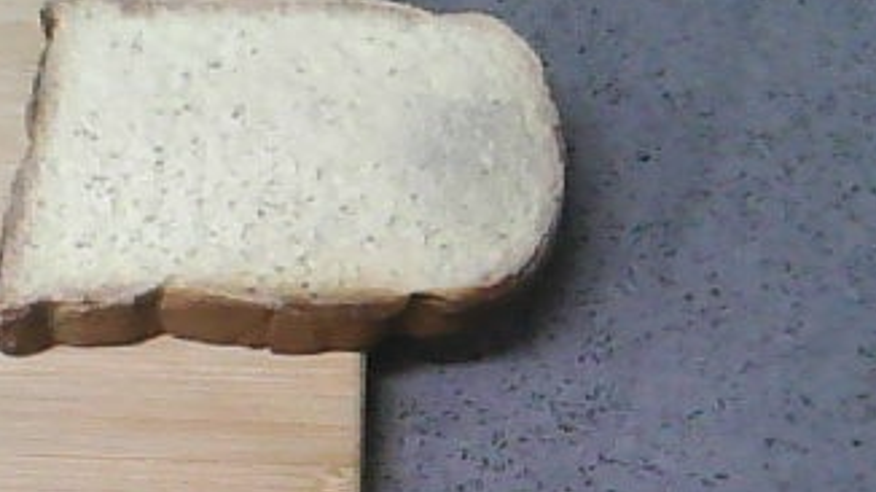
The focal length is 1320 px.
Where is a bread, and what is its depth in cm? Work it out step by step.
Pixel: (296, 176)
Edge pixels: (17, 176), (560, 176)
Apparent span = 560 − 17 = 543 px
True span ≈ 13.6 cm
Distance = focal length × true span ÷ apparent span = 1320 × 13.6 ÷ 543 = 33.1 cm
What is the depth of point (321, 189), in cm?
33.0
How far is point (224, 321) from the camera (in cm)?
31.7
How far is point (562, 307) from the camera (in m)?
0.349
